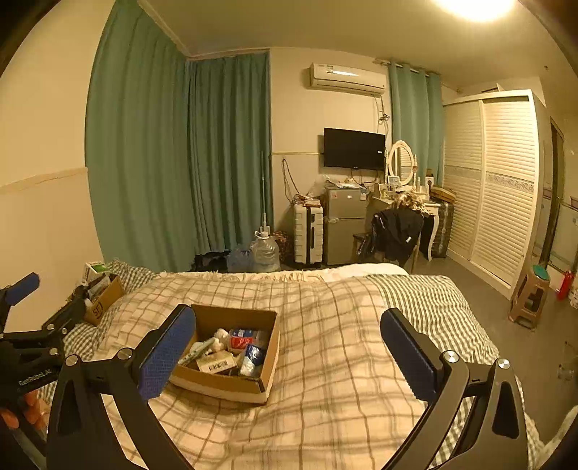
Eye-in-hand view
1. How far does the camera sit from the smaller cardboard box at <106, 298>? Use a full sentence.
In this image, the depth of the smaller cardboard box at <106, 298> is roughly 0.56 m.
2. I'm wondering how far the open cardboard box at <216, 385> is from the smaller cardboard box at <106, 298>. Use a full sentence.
The segment joining the smaller cardboard box at <106, 298> and the open cardboard box at <216, 385> has a length of 0.57 m.
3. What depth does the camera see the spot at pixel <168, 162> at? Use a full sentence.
Measured from the camera, the spot at pixel <168, 162> is 1.68 m away.
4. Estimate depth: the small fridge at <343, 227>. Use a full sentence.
In this image, the depth of the small fridge at <343, 227> is roughly 2.14 m.
